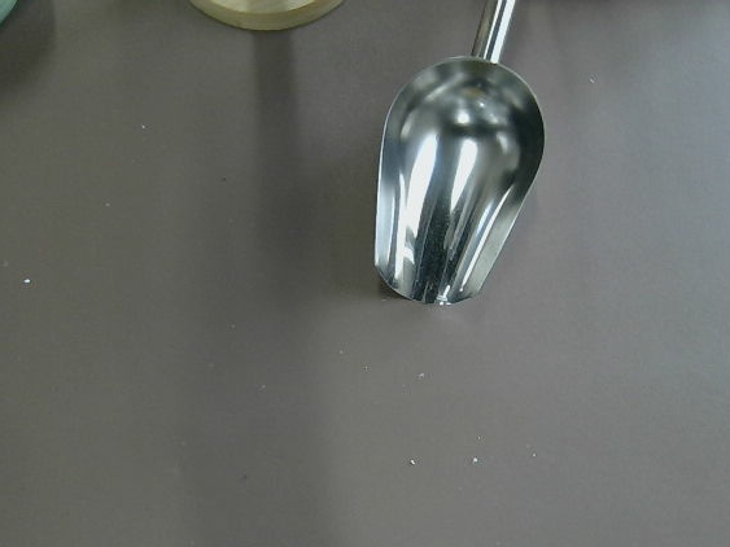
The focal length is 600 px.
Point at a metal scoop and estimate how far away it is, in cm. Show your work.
Position in the image: (457, 195)
Edges: (382, 143), (540, 159)
Span in the image = √((540 - 382)² + (159 - 143)²) = 159 px
True span ≈ 9.7 cm
Depth = focal length × true span / span in the image = 600 × 9.7 / 159 = 36.6 cm
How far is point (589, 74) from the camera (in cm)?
40.4
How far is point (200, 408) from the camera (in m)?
0.386
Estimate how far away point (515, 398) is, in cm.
38.9
